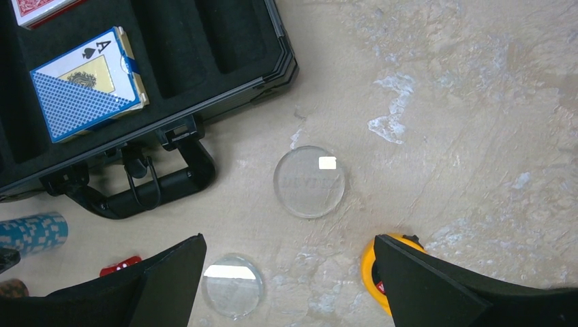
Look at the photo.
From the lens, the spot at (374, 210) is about 25.6 centimeters away.
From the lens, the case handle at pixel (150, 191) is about 27.0 centimeters away.
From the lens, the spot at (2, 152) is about 26.5 centimeters away.
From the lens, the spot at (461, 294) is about 7.3 centimeters away.
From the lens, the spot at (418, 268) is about 9.6 centimeters away.
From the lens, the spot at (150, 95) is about 23.5 centimeters away.
